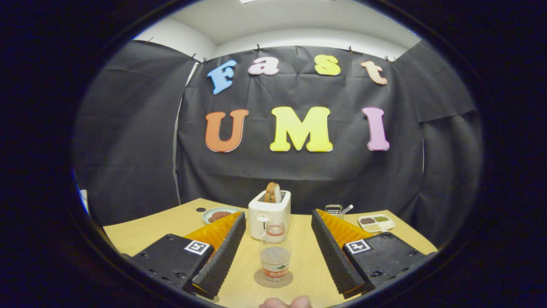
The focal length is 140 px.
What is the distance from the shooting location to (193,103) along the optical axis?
96.9 cm

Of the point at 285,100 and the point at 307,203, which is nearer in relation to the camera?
the point at 307,203

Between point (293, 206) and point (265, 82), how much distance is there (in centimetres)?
90.1

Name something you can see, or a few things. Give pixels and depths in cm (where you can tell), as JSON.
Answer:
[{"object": "small clear cup", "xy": [275, 230]}, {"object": "round brown coaster", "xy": [261, 281]}, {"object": "white toaster", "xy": [269, 210], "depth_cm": 38.5}, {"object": "wooden table", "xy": [144, 233]}, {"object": "clear plastic bottle", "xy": [275, 259]}, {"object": "divided tray", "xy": [376, 222], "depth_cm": 39.6}]

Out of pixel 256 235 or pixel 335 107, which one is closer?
pixel 256 235

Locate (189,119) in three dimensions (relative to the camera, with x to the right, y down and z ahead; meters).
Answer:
(-0.659, -0.316, 0.944)

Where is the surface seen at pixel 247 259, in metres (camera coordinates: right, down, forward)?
(-0.077, 0.343, 0.288)

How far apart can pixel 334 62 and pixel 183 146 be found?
4.372 feet

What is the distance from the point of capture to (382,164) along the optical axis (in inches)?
23.45

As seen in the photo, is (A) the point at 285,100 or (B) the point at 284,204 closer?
(B) the point at 284,204

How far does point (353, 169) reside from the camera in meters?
0.630

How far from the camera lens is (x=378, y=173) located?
598 mm

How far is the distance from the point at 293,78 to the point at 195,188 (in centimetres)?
110.1

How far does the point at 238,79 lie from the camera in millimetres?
912

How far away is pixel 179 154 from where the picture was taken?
0.937 m

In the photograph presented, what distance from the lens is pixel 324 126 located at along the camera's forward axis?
70.6 cm

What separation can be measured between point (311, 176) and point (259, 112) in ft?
1.695

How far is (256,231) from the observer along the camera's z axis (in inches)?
15.33
